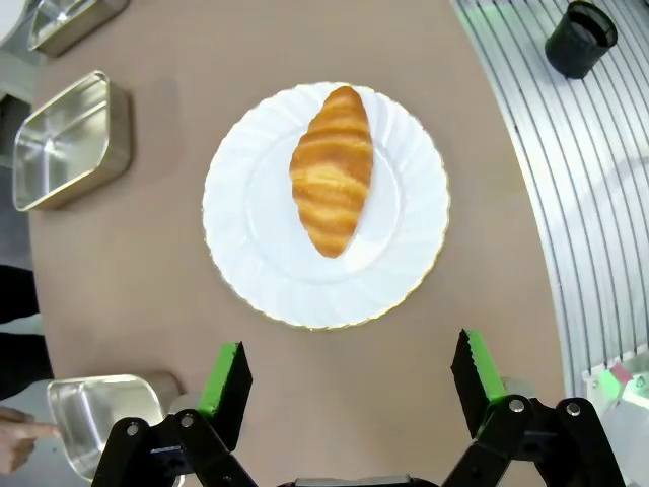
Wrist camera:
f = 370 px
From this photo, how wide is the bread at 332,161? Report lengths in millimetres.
65 millimetres
